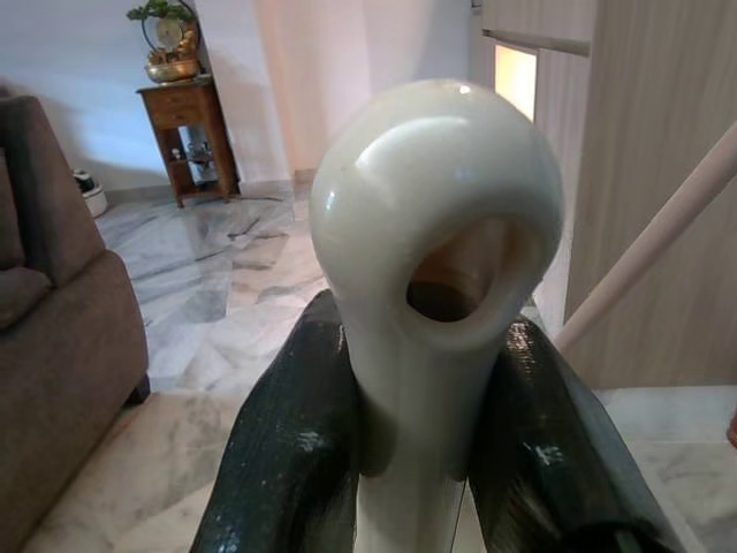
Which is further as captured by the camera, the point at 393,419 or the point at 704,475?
the point at 704,475

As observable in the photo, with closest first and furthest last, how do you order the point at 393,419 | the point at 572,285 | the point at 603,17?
the point at 393,419
the point at 603,17
the point at 572,285

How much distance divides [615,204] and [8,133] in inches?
47.84

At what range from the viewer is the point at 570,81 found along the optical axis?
0.960 meters

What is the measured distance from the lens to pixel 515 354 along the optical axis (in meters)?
0.072

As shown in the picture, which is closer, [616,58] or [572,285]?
[616,58]

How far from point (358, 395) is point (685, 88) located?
3.344 ft

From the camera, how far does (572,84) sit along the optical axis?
3.125 feet

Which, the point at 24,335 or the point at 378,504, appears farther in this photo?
the point at 24,335

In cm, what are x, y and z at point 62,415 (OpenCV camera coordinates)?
(-64.6, 29.3, 96.3)

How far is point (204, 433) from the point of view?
119.8cm

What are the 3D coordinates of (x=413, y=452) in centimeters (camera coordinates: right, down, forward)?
(0.6, 2.7, 7.1)

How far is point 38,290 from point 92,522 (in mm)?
509

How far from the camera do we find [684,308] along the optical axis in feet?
3.393

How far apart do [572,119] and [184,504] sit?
3.808ft

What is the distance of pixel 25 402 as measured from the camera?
0.872 metres

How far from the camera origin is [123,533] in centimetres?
96.7

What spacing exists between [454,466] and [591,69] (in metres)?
0.952

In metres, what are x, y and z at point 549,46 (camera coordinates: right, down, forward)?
(0.412, -0.535, 1.102)

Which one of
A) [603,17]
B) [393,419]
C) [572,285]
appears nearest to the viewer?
[393,419]

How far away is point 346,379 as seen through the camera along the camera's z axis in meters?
0.067

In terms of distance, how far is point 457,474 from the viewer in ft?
0.265

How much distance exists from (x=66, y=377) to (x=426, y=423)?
1134 millimetres
